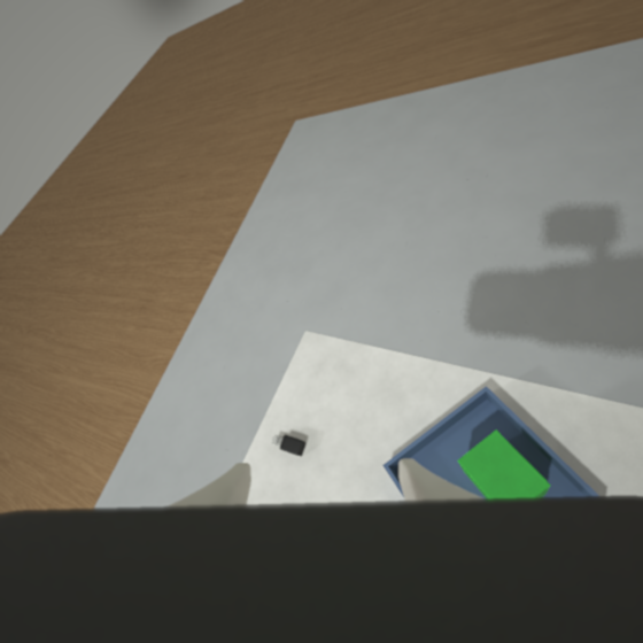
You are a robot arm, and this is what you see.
Between the plug @ (289, 444) and the block @ (502, 470), the one lying at greater depth is the plug.
The point at (114, 418) sits one hundred fifty-six centimetres from the camera.
The point at (343, 159) lies at roughly seventy centimetres from the camera.
The point at (591, 316) appears at a camera distance of thirty-eight centimetres.
Measured from the camera, the point at (214, 459) is forty-eight centimetres away.
The depth gap between the point at (566, 399) and the farther point at (144, 210) is two hundred twelve centimetres.
